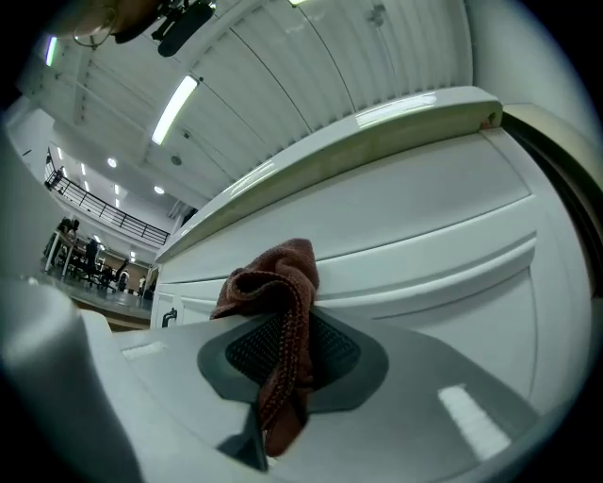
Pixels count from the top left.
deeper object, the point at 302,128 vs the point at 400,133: the point at 302,128
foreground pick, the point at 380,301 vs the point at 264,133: the point at 380,301
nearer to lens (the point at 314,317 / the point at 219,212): the point at 314,317
